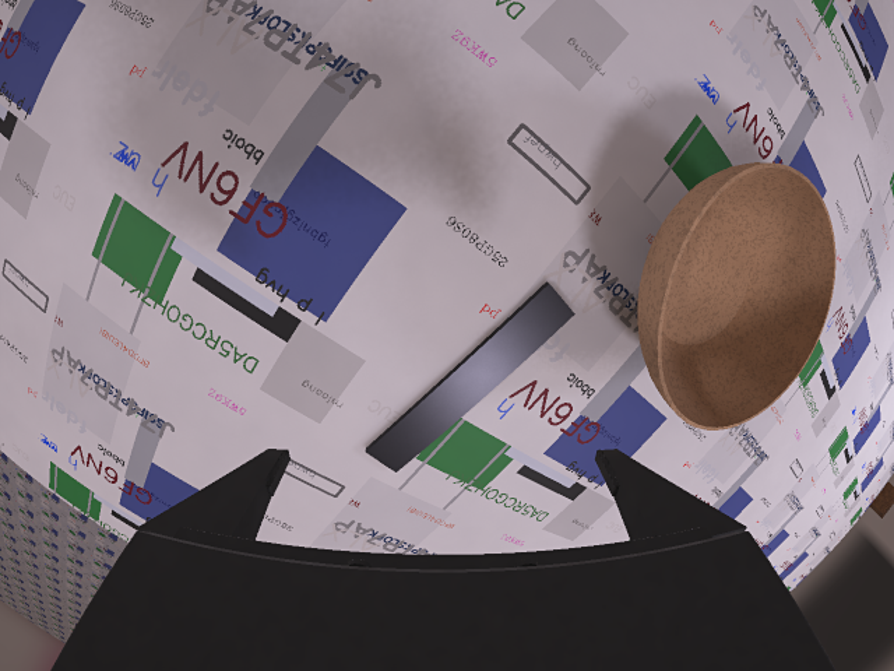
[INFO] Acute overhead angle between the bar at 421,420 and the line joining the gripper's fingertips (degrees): 44
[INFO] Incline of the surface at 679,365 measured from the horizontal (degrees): 46
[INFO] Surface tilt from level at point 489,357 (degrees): 0
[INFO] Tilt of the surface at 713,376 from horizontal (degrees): 52
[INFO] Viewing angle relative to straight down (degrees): 24
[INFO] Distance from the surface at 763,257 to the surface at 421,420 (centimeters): 24.1
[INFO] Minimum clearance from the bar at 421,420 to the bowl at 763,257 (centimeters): 3.5
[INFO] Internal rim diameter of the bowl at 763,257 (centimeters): 14.4
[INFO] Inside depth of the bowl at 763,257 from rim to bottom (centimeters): 5.2
